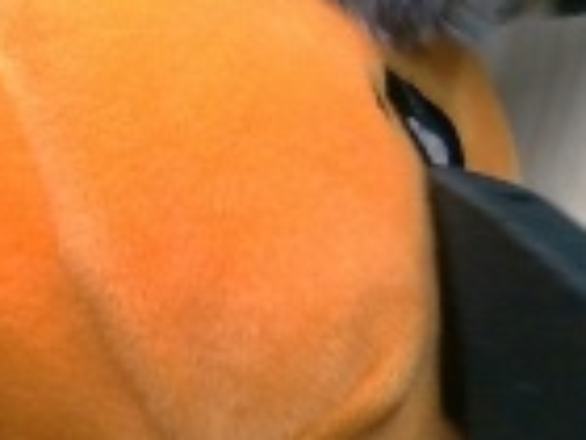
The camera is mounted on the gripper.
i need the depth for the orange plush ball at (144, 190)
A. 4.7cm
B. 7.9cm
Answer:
B.
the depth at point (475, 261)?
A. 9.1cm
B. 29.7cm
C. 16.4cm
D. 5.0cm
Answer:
A.
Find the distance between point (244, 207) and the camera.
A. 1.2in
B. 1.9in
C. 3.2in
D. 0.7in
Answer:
C.
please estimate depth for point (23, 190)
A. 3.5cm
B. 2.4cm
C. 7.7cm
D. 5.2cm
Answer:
C.
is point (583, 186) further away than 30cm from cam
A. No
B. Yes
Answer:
A.
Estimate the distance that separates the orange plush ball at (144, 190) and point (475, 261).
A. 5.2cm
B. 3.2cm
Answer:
B.
